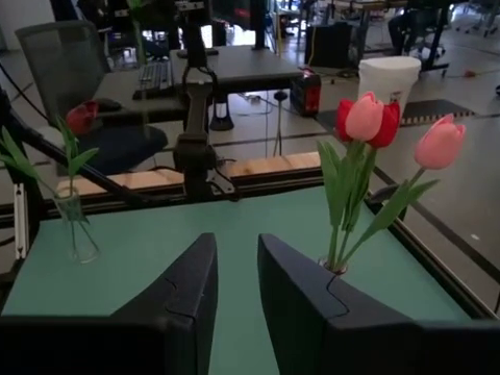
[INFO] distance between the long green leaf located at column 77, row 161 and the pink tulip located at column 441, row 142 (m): 0.455
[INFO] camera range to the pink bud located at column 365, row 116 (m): 0.326
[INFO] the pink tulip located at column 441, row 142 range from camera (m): 0.292
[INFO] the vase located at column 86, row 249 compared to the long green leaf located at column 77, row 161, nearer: long green leaf
